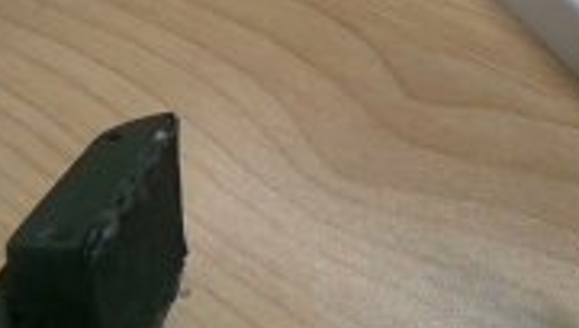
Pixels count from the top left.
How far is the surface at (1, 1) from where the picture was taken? It's roughly 8 inches from the lens.
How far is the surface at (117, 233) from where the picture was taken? It's roughly 3 inches from the lens.
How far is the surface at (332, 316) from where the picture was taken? It's roughly 5 inches from the lens.
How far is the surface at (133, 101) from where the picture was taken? It's roughly 7 inches from the lens.
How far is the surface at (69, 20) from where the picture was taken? It's roughly 7 inches from the lens.
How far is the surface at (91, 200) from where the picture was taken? It's roughly 3 inches from the lens.
